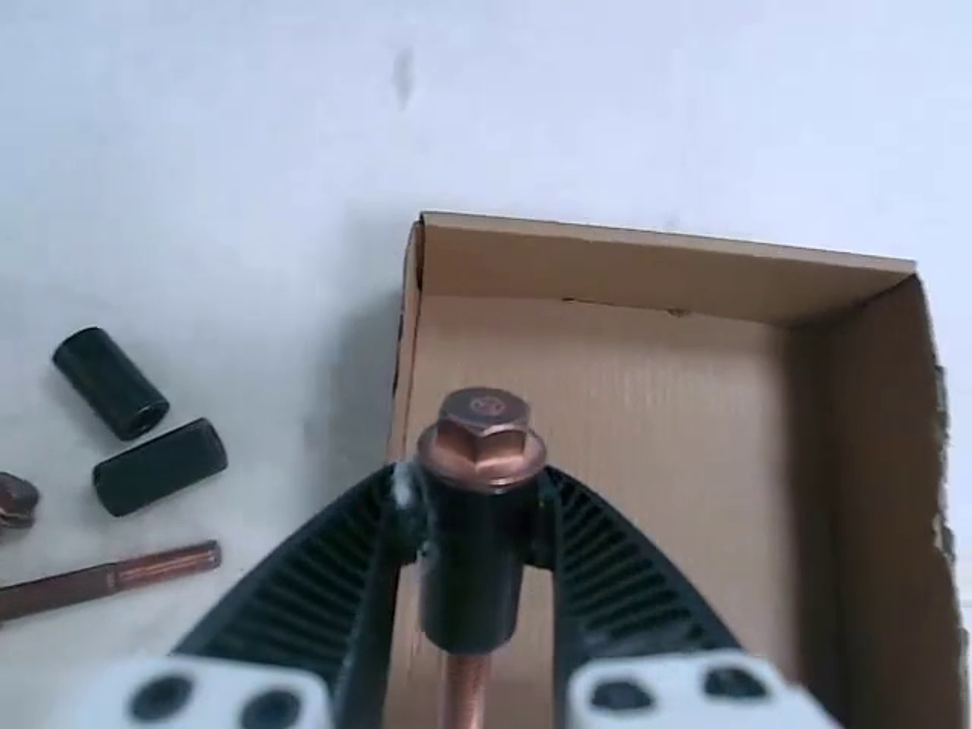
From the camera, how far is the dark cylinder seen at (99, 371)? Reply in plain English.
The distance from the camera to the dark cylinder seen at (99, 371) is 0.211 meters.
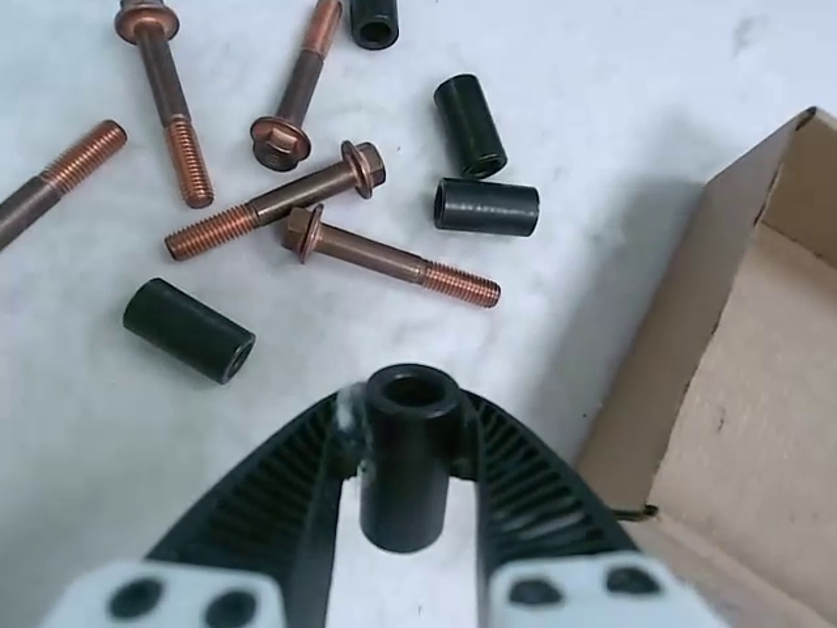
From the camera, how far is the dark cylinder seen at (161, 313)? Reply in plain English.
The distance from the camera to the dark cylinder seen at (161, 313) is 0.176 meters.
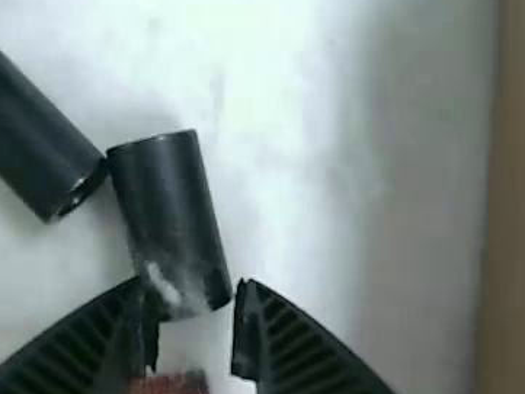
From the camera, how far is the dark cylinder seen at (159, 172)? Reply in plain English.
The distance from the camera to the dark cylinder seen at (159, 172) is 0.142 meters.
